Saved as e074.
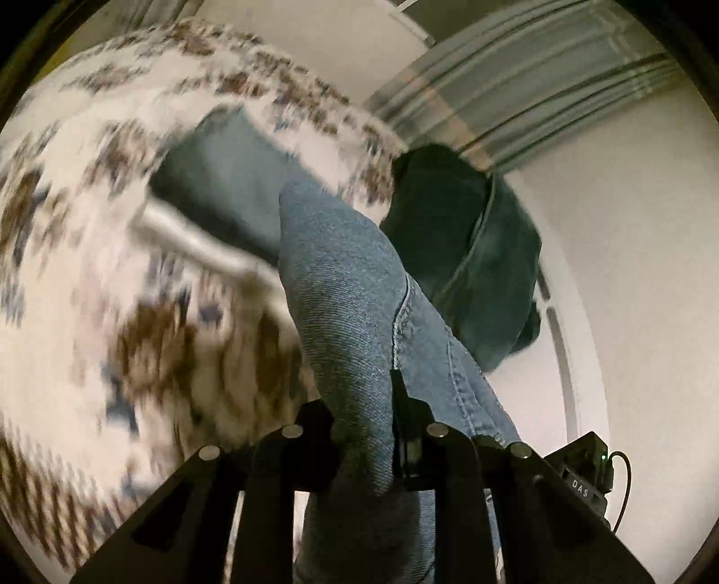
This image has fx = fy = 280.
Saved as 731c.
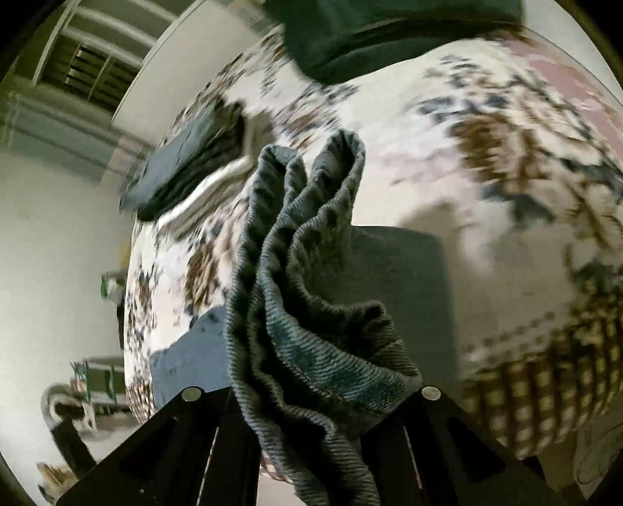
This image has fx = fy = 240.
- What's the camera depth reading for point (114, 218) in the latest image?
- about 1704 millimetres
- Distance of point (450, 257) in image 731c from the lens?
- about 171 millimetres
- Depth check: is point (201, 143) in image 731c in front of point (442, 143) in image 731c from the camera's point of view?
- no
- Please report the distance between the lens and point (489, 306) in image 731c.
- about 144 millimetres
